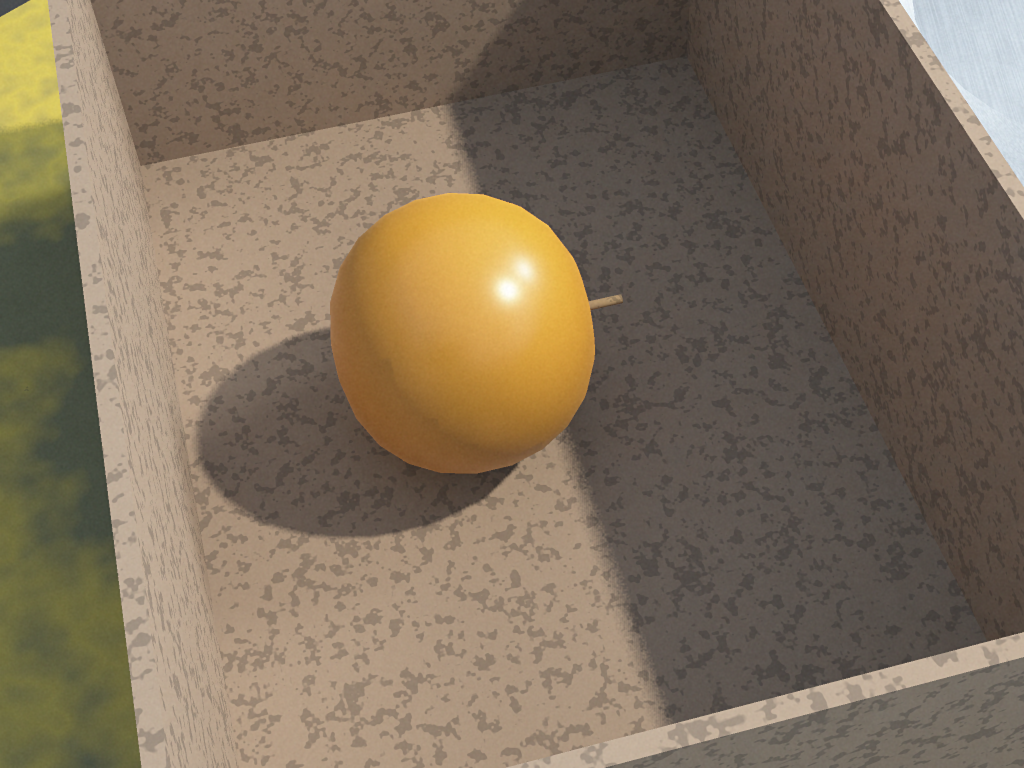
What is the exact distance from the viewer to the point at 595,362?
0.458 meters

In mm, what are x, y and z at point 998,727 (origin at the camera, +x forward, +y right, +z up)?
(288, 90, -64)

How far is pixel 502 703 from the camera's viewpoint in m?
0.391

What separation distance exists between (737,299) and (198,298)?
0.544 ft

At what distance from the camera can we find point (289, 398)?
453mm

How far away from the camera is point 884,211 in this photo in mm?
400

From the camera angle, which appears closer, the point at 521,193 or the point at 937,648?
the point at 937,648

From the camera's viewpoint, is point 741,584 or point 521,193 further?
point 521,193

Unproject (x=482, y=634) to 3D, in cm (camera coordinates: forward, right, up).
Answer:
(40.3, -0.8, -6.5)

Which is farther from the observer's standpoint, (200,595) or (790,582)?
(790,582)

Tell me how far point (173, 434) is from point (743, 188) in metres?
0.203

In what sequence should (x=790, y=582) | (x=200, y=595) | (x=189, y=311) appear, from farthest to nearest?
(x=189, y=311) > (x=790, y=582) > (x=200, y=595)

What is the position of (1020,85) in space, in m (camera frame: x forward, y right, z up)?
(0.525, 0.173, 0.101)

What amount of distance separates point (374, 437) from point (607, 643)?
0.081 meters

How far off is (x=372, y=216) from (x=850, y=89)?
0.165m

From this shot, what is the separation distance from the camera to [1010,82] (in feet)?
1.727

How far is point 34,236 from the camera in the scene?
0.502 meters

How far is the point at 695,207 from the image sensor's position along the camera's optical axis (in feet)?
1.628

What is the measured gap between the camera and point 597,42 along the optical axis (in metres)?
0.526

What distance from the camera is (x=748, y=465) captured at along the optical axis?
1.422ft

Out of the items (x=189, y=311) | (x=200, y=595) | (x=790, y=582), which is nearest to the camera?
(x=200, y=595)

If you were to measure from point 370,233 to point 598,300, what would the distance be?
6.5 centimetres

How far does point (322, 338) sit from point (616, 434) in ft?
0.312
